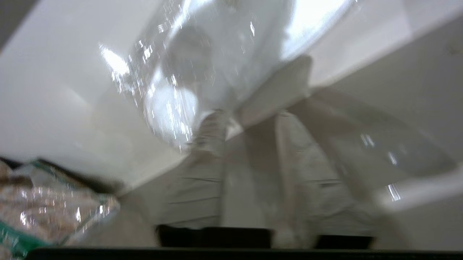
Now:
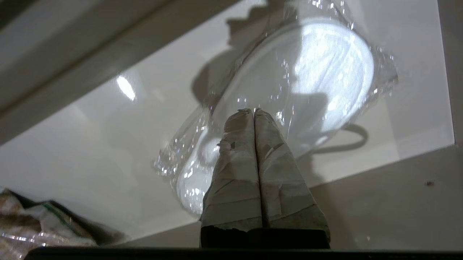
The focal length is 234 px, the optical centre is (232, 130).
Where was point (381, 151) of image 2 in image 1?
[390, 29]
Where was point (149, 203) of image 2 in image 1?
[138, 143]
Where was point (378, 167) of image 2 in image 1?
[387, 53]
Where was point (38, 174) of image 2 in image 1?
[13, 129]
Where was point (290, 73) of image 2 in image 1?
out of view
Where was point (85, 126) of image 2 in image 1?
[40, 57]
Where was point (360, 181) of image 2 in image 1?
[366, 72]
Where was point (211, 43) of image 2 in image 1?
out of view
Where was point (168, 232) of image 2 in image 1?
[166, 173]
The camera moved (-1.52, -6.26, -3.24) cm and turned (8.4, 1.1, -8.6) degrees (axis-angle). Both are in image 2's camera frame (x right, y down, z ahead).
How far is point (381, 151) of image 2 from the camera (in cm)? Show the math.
Same point in image 1: (390, 29)
Lens distortion: small
Without the rotation = (390, 29) rotated by (-8.4, -1.1, 8.6) degrees = (387, 91)
Disparity in y = 91 − 151 = -60 px
Pixels from centre = 91 − 130 = -39 px
Depth = (focal length × move down − pixels from centre × move ahead) ÷ disparity = (234 × (-6.26) − (-39) × (-3.24)) ÷ (-60) = (-1464.84 − 126.36) ÷ (-60) = -1591.2 ÷ (-60) = 26.5 cm
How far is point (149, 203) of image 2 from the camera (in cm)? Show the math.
Same point in image 1: (138, 143)
Lens distortion: small
Without the rotation = (138, 143) rotated by (-8.4, -1.1, 8.6) degrees = (128, 163)
Disparity in y = 163 − 203 = -40 px
Pixels from centre = 163 − 130 = 33 px
Depth = (focal length × move down − pixels from centre × move ahead) ÷ disparity = (234 × (-6.26) − 33 × (-3.24)) ÷ (-40) = (-1464.84 − (-106.92)) ÷ (-40) = -1357.92 ÷ (-40) = 33.9 cm
